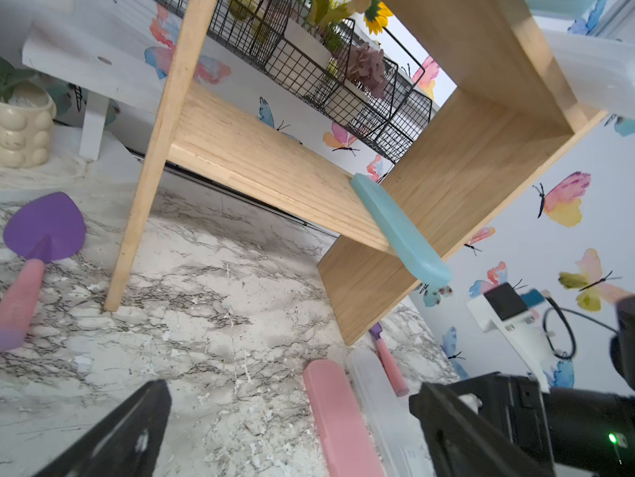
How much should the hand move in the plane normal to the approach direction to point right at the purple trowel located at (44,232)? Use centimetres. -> Left 29.9cm, down 4.6cm
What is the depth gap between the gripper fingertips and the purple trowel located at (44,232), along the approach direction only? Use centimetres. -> 23.0cm
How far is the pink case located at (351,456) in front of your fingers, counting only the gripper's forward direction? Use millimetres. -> 122mm
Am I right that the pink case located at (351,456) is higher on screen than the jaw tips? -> No
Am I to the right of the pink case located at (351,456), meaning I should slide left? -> No
